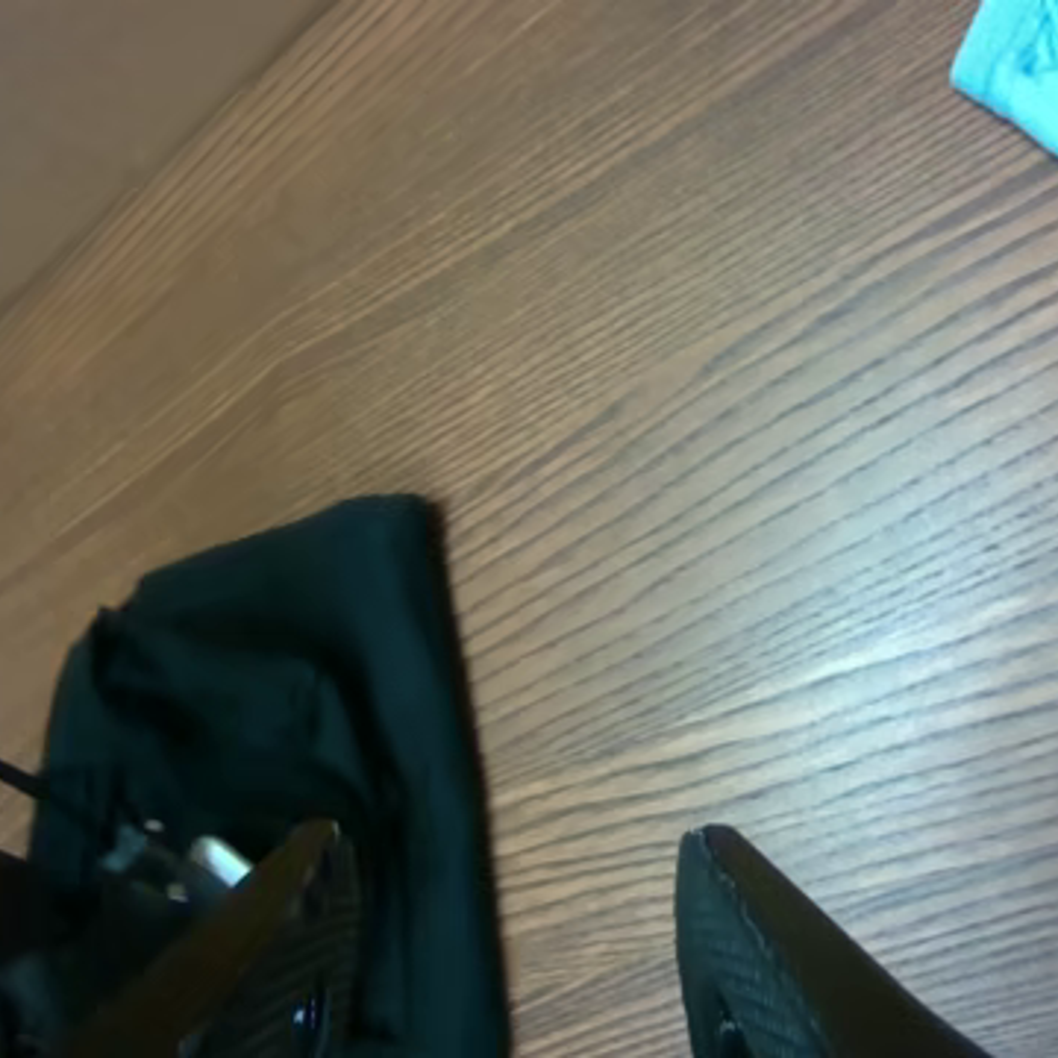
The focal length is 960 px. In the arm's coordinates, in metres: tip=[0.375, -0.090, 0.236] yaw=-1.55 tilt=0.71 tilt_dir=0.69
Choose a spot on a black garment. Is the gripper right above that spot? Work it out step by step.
Black garment: pixel (263, 700)
Spot straight below the gripper: (873, 707)
Error right in the image ≈ -0.251 m
Error up in the image ≈ -0.007 m
Image right, in the arm's axes = (cos(yaw), sin(yaw)) = (cos(-1.55), sin(-1.55)) = (0.021, -1.000)
Image up, in the arm's axes = (-sin(yaw), cos(yaw)) = (1.000, 0.021)
Move = error right × image right + error up × image up = -0.251 × (0.021, -1.000) + (-0.007) × (1.000, 0.021) = (-0.012, 0.251) m
Goal = tip + move = (0.375, -0.090) + (-0.012, 0.251) = (0.363, 0.161) m
Length of the move = √((-0.012)² + 0.251²) = 0.251 m
Lined up (within 0.02 m)? 0.251 ≥ 0.02, so no
